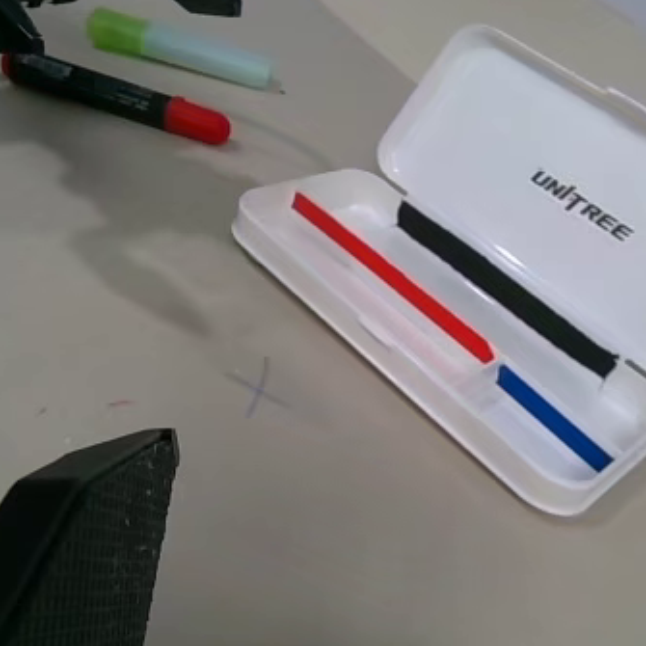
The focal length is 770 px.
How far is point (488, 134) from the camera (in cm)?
33.3
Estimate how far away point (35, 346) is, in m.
0.267
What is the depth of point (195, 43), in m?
0.438
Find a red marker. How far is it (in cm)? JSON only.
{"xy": [118, 95], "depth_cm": 37.7}
